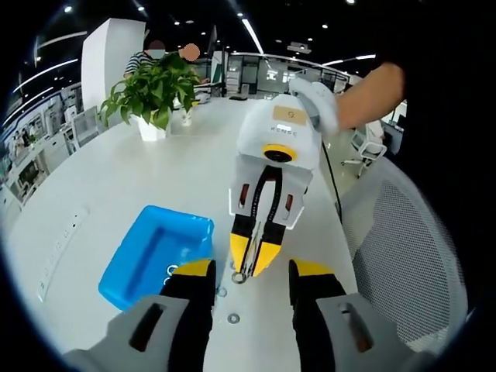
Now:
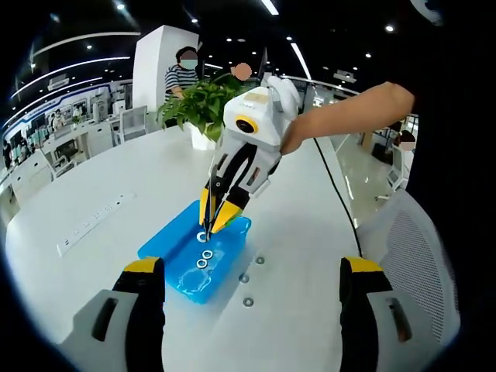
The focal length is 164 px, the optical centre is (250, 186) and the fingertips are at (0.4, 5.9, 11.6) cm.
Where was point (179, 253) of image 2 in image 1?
[142, 275]
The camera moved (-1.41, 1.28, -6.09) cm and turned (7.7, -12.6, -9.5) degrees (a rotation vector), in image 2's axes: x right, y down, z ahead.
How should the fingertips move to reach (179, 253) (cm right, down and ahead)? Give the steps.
In image 1: (142, 275)
Lens distortion: too large to triangulate
Depth ≈ 25.6 cm
Right of the camera ≈ -12.8 cm
Down from the camera ≈ 12.1 cm
From the fingertips = (right, down, depth) − fingertips = (-12.8, 12.1, 25.6) − (0.4, 5.9, 11.6) = (-13.2, 6.2, 14.0) cm
Between the fingers? no
